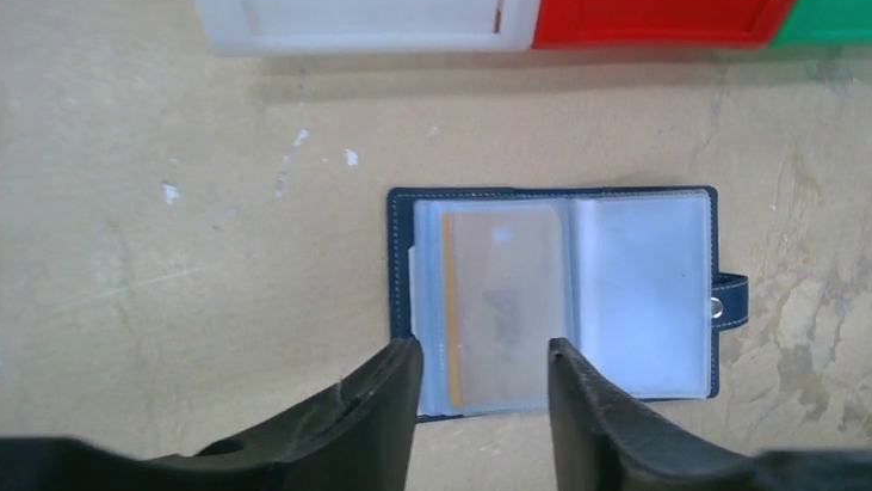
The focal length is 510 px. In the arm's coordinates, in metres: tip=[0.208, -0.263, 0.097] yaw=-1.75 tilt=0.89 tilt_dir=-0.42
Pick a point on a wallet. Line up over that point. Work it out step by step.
Wallet: pixel (527, 265)
Spot straight below the gripper: (440, 325)
Error right in the picture ≈ 0.039 m
Error up in the picture ≈ 0.026 m
Picture right, in the arm's axes = (cos(yaw), sin(yaw)) = (cos(-1.75), sin(-1.75)) = (-0.178, -0.984)
Picture up, in the arm's axes = (-sin(yaw), cos(yaw)) = (0.984, -0.178)
Move = error right × picture right + error up × picture up = 0.039 × (-0.178, -0.984) + 0.026 × (0.984, -0.178) = (0.019, -0.043) m
Goal = tip + move = (0.208, -0.263) + (0.019, -0.043) = (0.227, -0.306) m
Length of the move = √(0.019² + (-0.043)²) = 0.047 m
Lined up before moving (within 0.02 m)? 0.047 ≥ 0.02, so no
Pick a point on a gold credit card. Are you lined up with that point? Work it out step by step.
Gold credit card: pixel (506, 301)
Spot straight below the gripper: (440, 325)
Error right in the picture ≈ 0.030 m
Error up in the picture ≈ 0.010 m
Picture right, in the arm's axes = (cos(yaw), sin(yaw)) = (cos(-1.75), sin(-1.75)) = (-0.178, -0.984)
Picture up, in the arm's axes = (-sin(yaw), cos(yaw)) = (0.984, -0.178)
Move = error right × picture right + error up × picture up = 0.030 × (-0.178, -0.984) + 0.010 × (0.984, -0.178) = (0.005, -0.031) m
Goal = tip + move = (0.208, -0.263) + (0.005, -0.031) = (0.213, -0.294) m
Length of the move = √(0.005² + (-0.031)²) = 0.031 m
Lined up (within 0.02 m)? 0.031 ≥ 0.02, so no
